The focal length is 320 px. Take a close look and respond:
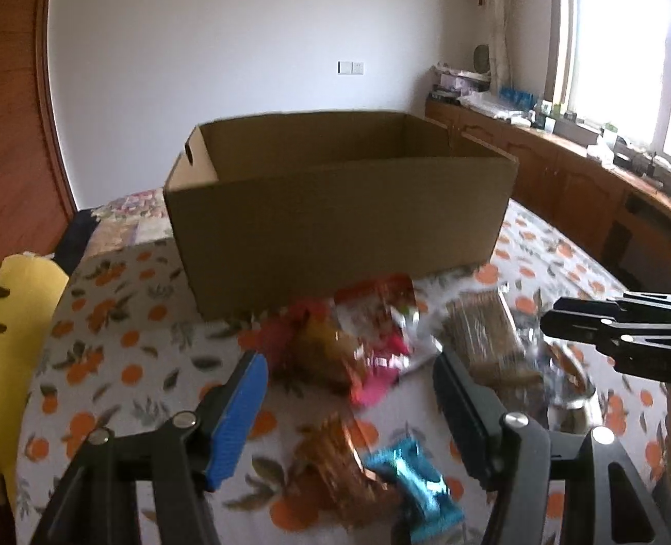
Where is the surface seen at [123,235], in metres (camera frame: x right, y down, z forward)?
(-0.649, -0.111, 0.803)

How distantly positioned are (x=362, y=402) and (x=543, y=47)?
2.196 meters

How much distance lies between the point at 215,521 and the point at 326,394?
0.378 ft

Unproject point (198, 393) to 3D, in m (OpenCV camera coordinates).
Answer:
(-0.099, 0.086, 0.201)

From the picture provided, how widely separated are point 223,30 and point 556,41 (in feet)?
6.468

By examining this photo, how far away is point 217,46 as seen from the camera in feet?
4.601

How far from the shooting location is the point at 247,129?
376 mm

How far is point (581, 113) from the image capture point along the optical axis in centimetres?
128.7

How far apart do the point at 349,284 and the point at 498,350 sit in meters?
0.139

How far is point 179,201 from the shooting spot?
0.183 m

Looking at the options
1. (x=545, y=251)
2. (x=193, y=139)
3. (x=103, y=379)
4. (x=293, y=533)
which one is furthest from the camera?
(x=545, y=251)

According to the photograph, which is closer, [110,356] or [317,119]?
[110,356]

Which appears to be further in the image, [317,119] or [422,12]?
[422,12]

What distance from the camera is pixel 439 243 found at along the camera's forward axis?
0.935 ft

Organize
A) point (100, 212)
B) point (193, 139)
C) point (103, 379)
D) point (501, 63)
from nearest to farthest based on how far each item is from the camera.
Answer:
point (103, 379)
point (193, 139)
point (100, 212)
point (501, 63)

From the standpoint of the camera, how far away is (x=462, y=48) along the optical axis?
5.891 feet

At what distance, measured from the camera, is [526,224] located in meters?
0.415

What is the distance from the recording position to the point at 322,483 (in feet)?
0.509

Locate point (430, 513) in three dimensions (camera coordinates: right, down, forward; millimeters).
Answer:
(48, 126, 124)

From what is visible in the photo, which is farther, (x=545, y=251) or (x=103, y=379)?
(x=545, y=251)

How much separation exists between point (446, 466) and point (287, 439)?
101 mm

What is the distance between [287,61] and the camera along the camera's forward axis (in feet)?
5.259

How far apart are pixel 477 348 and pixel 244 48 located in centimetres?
197.0
